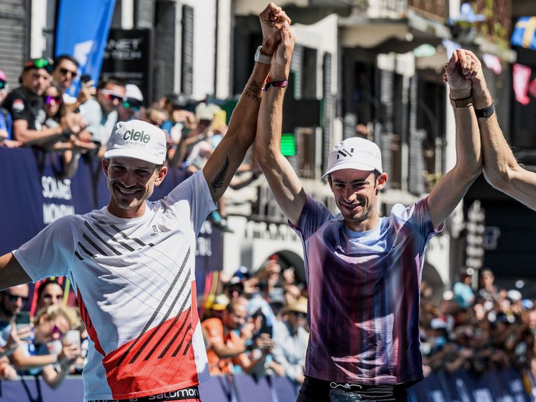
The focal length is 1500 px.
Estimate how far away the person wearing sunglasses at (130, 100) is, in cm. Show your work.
Opposite edges: (134, 84), (125, 121)
True size: about 34.1 cm
Size in the image = sqrt((134 - 125)^2 + (121 - 84)^2) = 38 px
Depth = focal length * true size / size in the image = 1500 * 34.1 / 38 = 1346.1 cm
